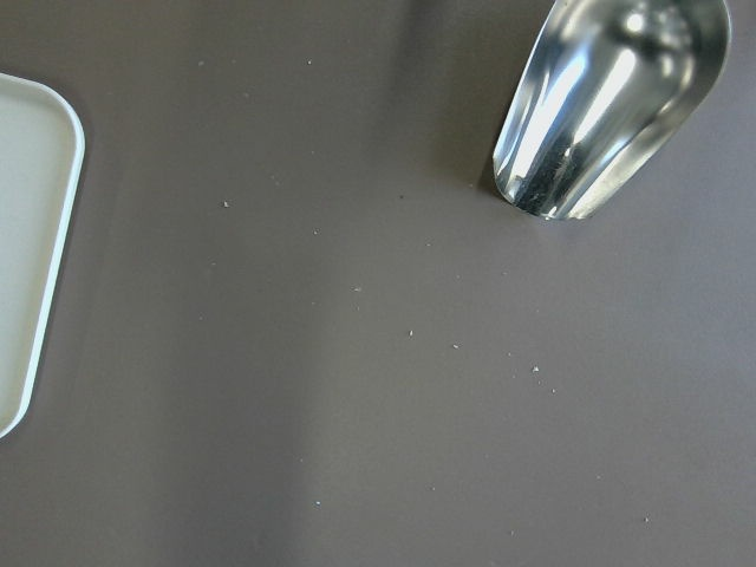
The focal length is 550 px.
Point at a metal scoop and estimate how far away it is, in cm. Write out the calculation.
Pixel: (608, 100)
Endpoints: (526, 63), (677, 129)
Apparent size = √((677 - 526)² + (129 - 63)²) = 165 px
Real size ≈ 9.1 cm
Depth = focal length × real size / apparent size = 550 × 9.1 / 165 = 30.3 cm
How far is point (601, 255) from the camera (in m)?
0.34
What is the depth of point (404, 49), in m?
0.33
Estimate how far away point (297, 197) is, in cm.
33.1
